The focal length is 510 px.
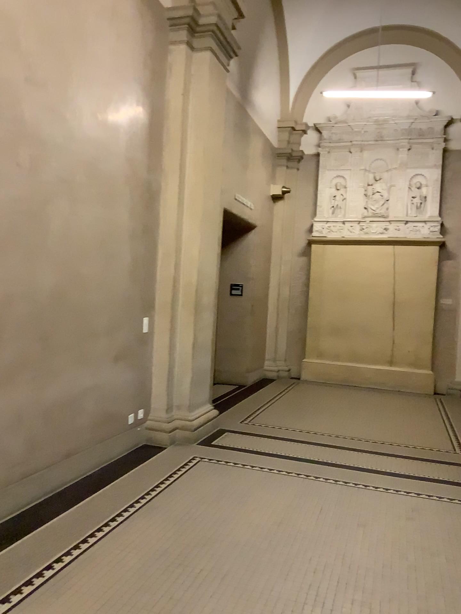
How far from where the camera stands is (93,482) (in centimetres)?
390

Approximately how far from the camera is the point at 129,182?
4.55m

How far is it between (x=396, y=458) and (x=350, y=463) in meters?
0.47

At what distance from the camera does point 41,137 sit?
10.9 ft

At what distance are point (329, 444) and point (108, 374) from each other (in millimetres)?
2236

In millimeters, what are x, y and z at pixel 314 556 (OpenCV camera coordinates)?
(478, 1449, 2943)

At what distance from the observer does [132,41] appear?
14.6 ft

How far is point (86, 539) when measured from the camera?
2984 millimetres

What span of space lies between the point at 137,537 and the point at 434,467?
2822 millimetres

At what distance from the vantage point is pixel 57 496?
11.8 ft

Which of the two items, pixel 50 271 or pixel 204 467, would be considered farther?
pixel 204 467

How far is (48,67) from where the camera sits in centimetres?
335

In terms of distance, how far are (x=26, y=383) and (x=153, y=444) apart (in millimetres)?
1819

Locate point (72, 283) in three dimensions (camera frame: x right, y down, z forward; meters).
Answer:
(-1.18, -0.16, 3.78)

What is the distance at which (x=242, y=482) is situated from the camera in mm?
4047

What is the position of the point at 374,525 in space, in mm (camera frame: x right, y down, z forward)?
(951, 1464, 3395)

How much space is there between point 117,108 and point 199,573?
353 cm

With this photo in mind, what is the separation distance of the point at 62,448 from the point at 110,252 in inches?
63.3

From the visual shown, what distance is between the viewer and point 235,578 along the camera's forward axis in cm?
269
